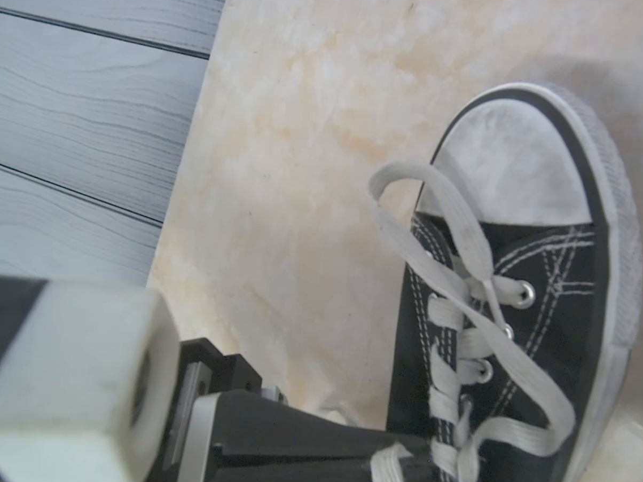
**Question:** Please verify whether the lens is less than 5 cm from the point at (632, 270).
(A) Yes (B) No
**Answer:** B

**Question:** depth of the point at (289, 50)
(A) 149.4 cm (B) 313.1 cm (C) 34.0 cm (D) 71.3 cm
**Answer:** C

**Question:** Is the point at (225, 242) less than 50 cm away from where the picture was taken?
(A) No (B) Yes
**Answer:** B

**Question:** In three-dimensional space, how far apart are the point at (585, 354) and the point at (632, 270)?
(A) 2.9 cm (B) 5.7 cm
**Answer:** A

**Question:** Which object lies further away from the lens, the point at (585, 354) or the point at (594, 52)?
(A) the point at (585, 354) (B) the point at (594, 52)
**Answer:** B

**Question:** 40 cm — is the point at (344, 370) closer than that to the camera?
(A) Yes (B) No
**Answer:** A

